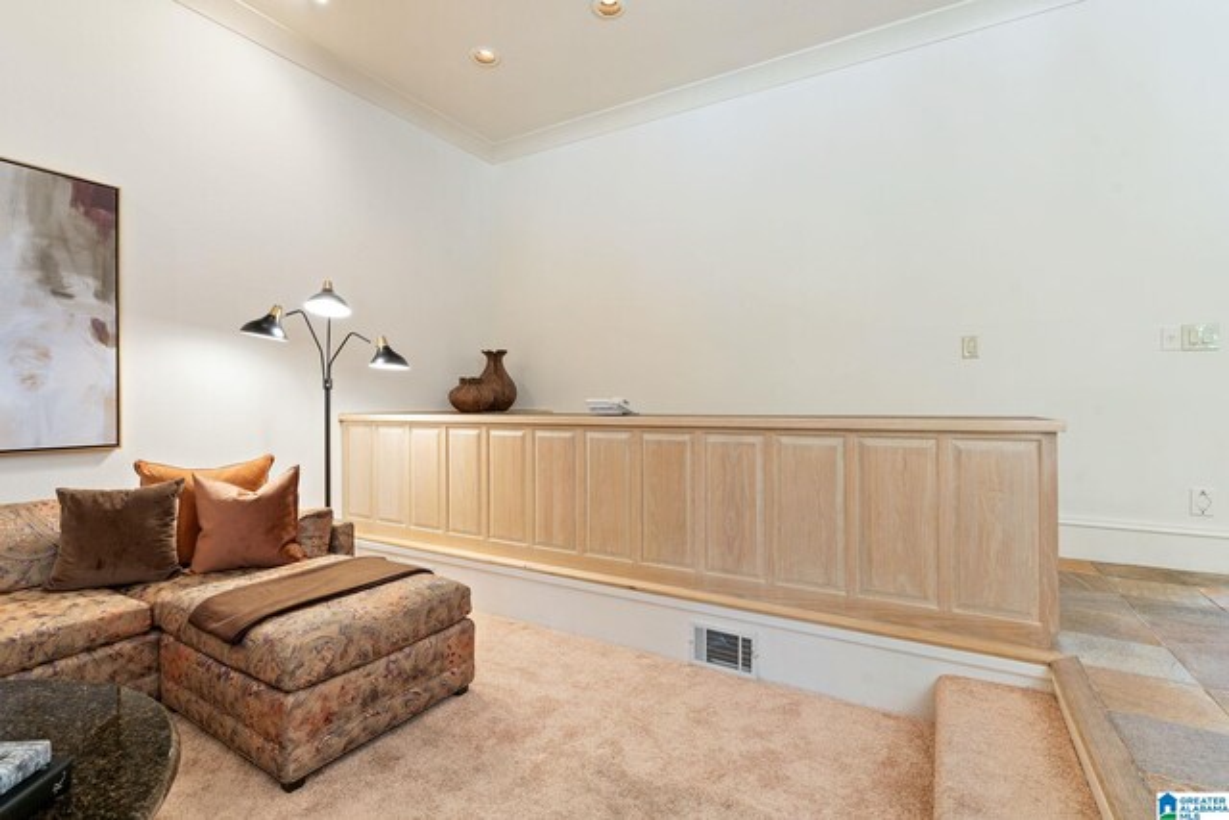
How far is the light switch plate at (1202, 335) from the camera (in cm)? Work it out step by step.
Edges: (1180, 337), (1219, 337)
True size ≈ 18.2 cm
Apparent size = 1219 - 1180 = 39 px
Focal length ≈ 590 px
Depth = focal length × true size / apparent size = 590 × 18.2 / 39 = 275.3 cm
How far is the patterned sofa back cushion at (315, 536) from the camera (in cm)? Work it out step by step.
Edges: (315, 508), (315, 558)
True size ≈ 24.2 cm
Apparent size = 558 - 508 = 50 px
Depth = focal length × true size / apparent size = 590 × 24.2 / 50 = 285.6 cm
